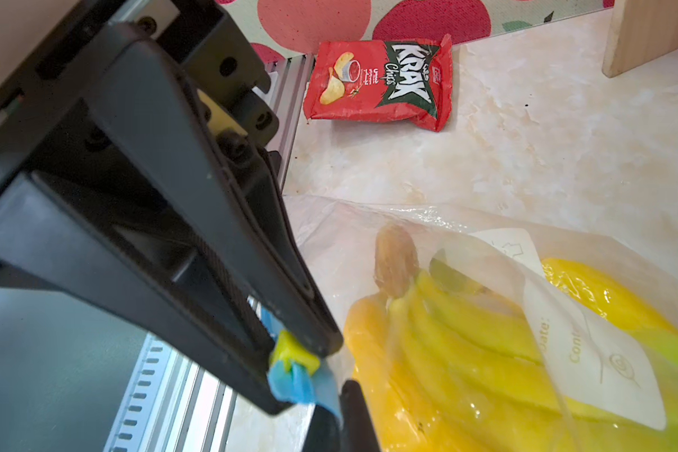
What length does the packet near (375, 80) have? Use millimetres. 190 mm
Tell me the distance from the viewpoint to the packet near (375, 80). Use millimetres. 503 mm
